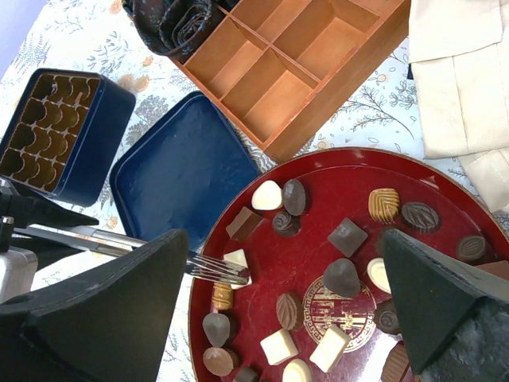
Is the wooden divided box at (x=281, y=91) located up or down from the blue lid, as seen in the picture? Up.
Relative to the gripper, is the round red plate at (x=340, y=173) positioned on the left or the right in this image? Right.
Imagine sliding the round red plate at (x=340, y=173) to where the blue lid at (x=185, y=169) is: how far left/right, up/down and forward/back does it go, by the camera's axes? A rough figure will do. Left by 0.18 meters / up by 0.01 meters / forward by 0.09 meters.
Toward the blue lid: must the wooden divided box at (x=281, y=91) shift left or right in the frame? Left.
